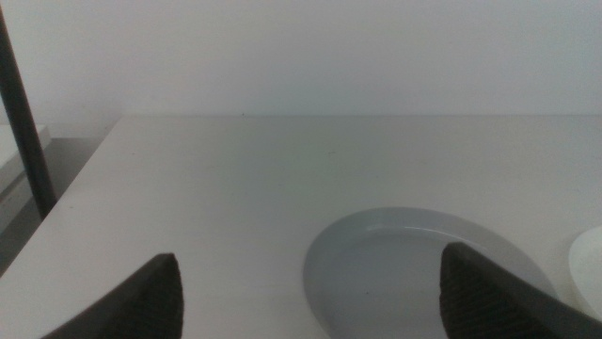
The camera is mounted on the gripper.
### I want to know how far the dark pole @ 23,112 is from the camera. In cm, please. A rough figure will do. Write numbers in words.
Thirty-seven centimetres.

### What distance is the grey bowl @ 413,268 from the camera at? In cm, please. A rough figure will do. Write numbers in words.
Thirty-five centimetres.

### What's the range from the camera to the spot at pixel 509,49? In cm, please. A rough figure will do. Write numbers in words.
Fifty-eight centimetres.

